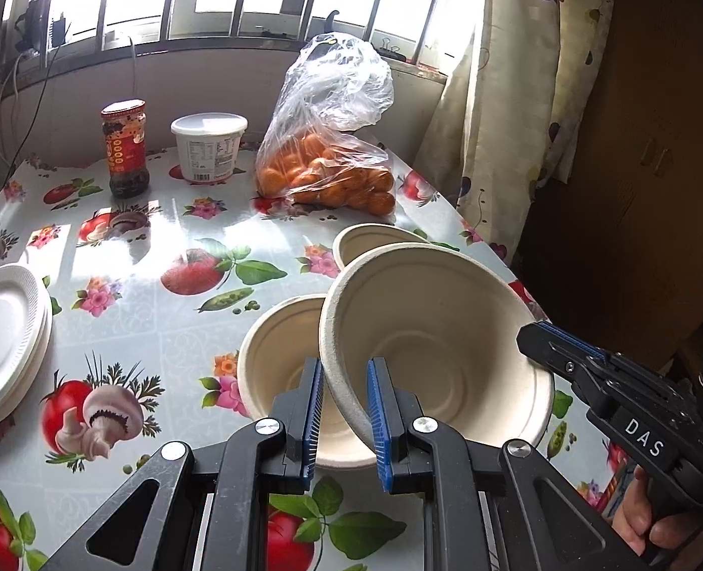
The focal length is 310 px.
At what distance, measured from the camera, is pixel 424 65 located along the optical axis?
66.7 cm

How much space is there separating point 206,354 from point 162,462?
18.4cm

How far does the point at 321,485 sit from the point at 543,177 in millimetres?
1003

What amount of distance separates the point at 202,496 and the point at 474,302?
0.574 ft

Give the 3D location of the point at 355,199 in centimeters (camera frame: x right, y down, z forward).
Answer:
(0.6, -12.2, 42.6)

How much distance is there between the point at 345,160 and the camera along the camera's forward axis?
15.89 inches

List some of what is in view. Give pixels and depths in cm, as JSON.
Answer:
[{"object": "raised bowl", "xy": [437, 347], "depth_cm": 19.0}, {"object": "glossy tablecloth", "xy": [153, 252], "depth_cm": 29.0}]

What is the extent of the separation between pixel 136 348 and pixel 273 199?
0.28 metres

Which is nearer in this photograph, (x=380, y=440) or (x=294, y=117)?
(x=380, y=440)

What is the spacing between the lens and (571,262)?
0.81m

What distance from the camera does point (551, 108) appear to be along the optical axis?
43.0 centimetres

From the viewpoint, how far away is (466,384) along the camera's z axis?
180 mm

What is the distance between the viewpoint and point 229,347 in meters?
0.24

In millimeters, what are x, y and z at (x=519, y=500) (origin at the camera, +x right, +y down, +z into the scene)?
(38, 48, 49)

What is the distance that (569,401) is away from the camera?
271 millimetres

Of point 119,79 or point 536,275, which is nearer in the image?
point 119,79

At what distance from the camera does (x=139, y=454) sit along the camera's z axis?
153 mm

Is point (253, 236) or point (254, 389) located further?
point (253, 236)
